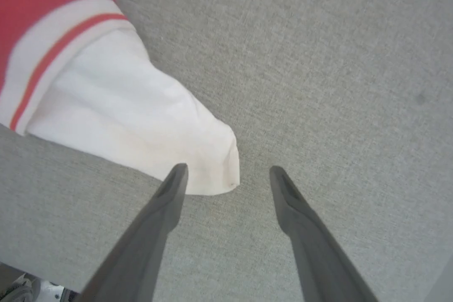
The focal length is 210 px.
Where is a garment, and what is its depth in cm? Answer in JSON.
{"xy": [84, 70], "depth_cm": 11.4}
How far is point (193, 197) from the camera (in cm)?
15.4
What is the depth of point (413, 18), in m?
0.14
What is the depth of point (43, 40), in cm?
10.8
